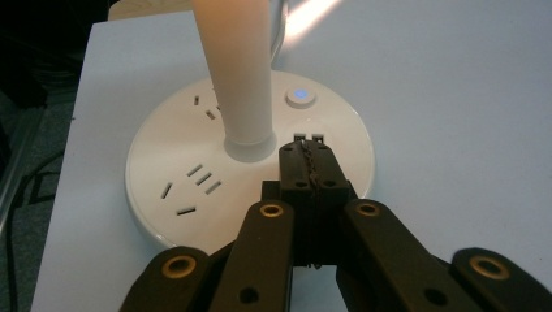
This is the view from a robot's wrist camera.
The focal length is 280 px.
Q1. Suppose the frame were flipped horizontally; would the desk lamp then be leftward of the glowing power button at (300, 95)?
A1. no

Q2. Sweeping upward from the bottom border of the picture, would the glowing power button at (300, 95) be reached after the desk lamp?
A2. yes

Q3. If someone said the desk lamp is to the right of the glowing power button at (300, 95) in this photo, would they be right?
A3. no

Q4. After mirroring the image left-to-right, which would appear higher, the glowing power button at (300, 95) or the desk lamp?
A4. the glowing power button

